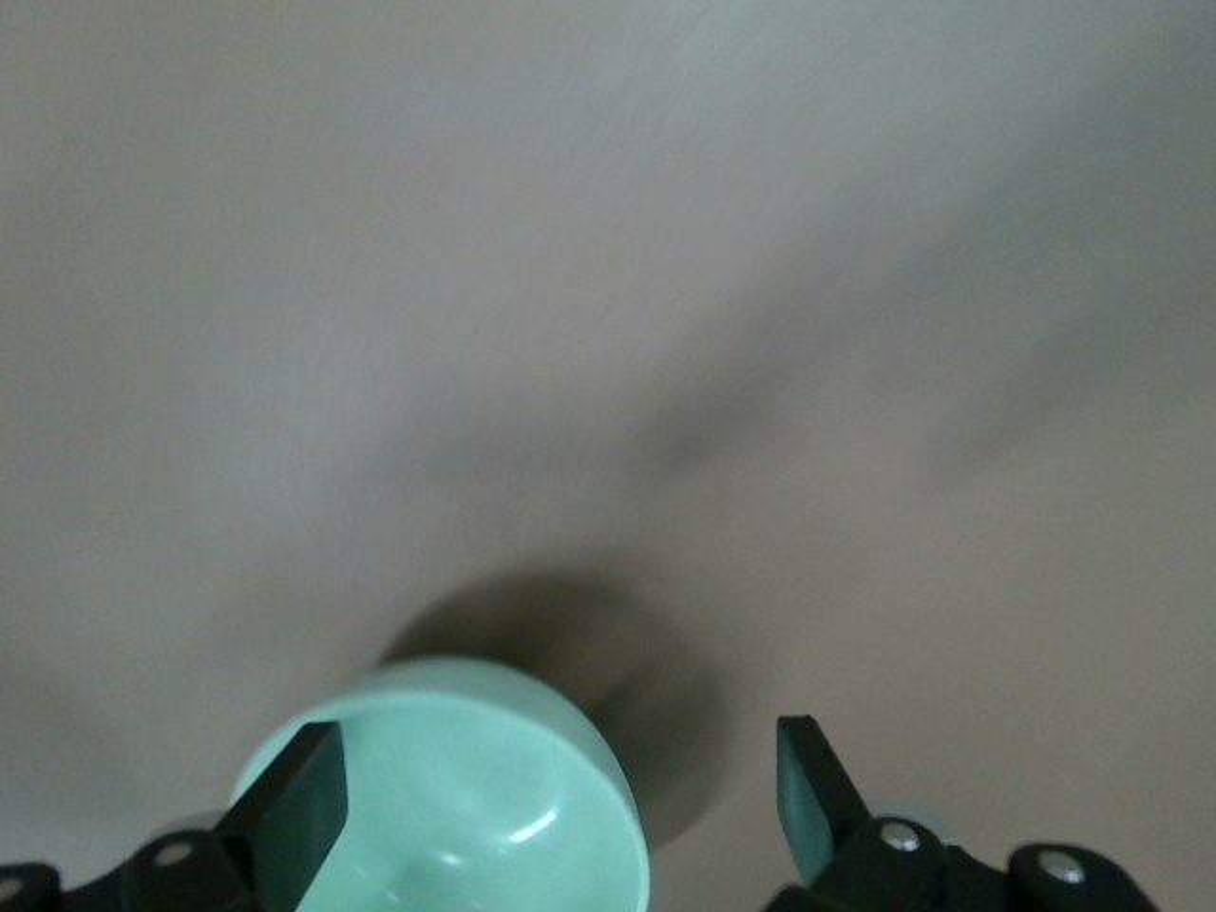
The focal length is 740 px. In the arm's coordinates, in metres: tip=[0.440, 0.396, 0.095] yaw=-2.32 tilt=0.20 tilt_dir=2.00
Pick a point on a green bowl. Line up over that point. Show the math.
Green bowl: at (491, 798)
Where the gripper would land: (599, 551)
Gap right in the picture ~ -0.038 m
Gap up in the picture ~ -0.088 m
Picture right, in the arm's axes = (cos(yaw), sin(yaw)) = (cos(-2.32), sin(-2.32)) = (-0.681, -0.732)
Picture up, in the arm's axes = (-sin(yaw), cos(yaw)) = (0.732, -0.681)
Move = gap right * picture right + gap up * picture up = -0.038 * (-0.681, -0.732) + (-0.088) * (0.732, -0.681) = (-0.039, 0.088) m
Goal = tip + move = (0.440, 0.396) + (-0.039, 0.088) = (0.401, 0.484) m
Length of the move = sqrt((-0.039)**2 + 0.088**2) = 0.096 m
Already lined up (within 0.02 m)? 0.096 >= 0.02, so no
